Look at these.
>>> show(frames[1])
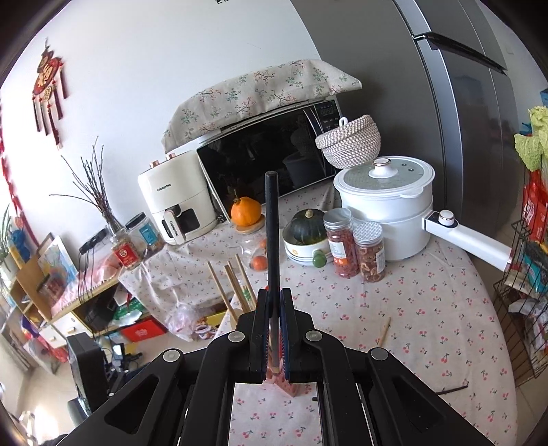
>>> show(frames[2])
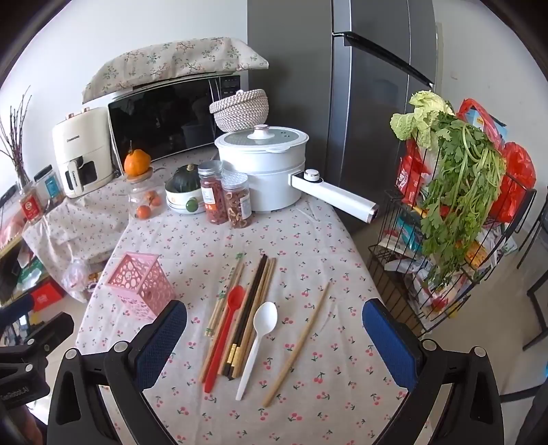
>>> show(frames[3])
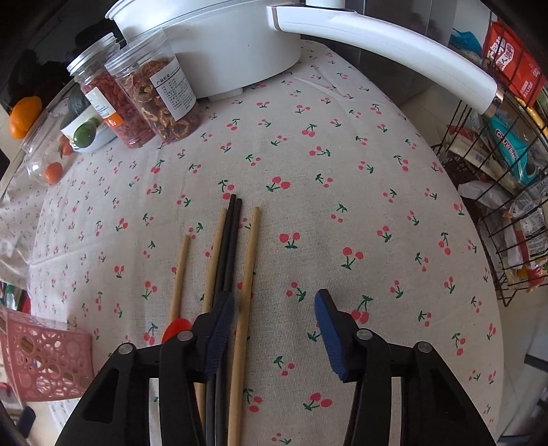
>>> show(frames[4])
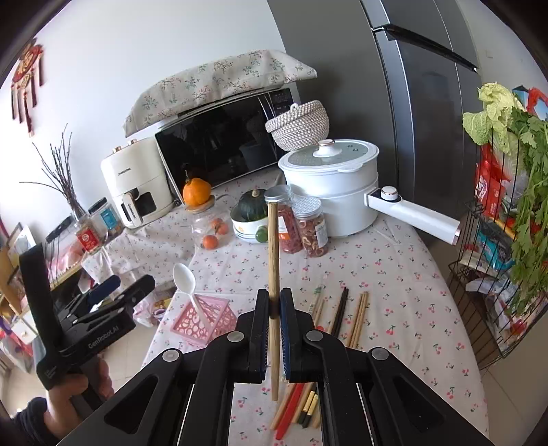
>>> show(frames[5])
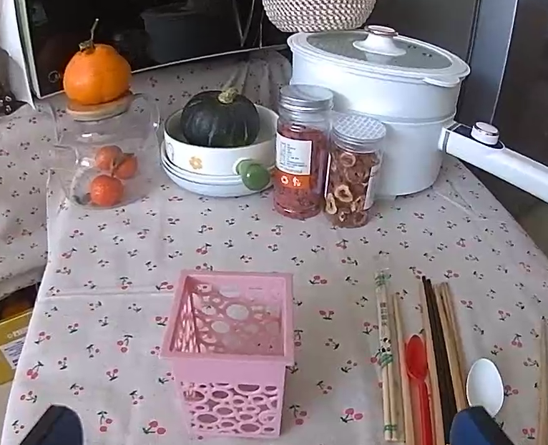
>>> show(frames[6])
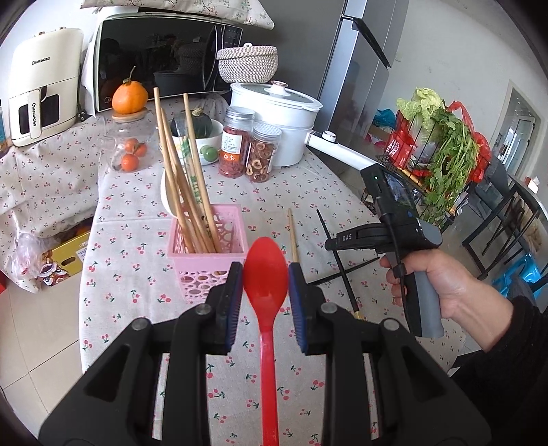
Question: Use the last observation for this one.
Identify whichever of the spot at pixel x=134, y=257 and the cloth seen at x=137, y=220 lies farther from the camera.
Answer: The cloth seen at x=137, y=220.

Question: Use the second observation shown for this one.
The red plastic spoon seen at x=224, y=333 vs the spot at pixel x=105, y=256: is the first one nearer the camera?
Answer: Yes.

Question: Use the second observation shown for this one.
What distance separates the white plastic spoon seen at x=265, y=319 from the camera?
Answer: Around 314 mm.

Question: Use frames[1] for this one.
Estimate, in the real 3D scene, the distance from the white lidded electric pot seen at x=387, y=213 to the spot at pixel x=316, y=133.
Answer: Around 348 mm.

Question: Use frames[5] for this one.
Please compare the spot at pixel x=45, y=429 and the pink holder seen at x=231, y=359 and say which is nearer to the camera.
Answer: The spot at pixel x=45, y=429.

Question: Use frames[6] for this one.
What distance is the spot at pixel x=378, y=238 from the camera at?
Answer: Around 193 mm.

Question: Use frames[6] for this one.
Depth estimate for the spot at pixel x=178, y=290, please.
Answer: Around 243 mm.

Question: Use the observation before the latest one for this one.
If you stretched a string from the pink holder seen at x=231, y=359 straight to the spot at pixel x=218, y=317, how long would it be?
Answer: Around 80 mm.

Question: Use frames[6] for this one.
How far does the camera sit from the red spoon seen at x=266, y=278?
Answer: Around 118 mm.

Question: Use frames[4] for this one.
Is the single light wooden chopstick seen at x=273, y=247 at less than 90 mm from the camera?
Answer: No.

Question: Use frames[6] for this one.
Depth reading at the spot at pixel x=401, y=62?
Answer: Around 1704 mm.

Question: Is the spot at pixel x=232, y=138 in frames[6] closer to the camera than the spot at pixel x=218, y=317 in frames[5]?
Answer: No.

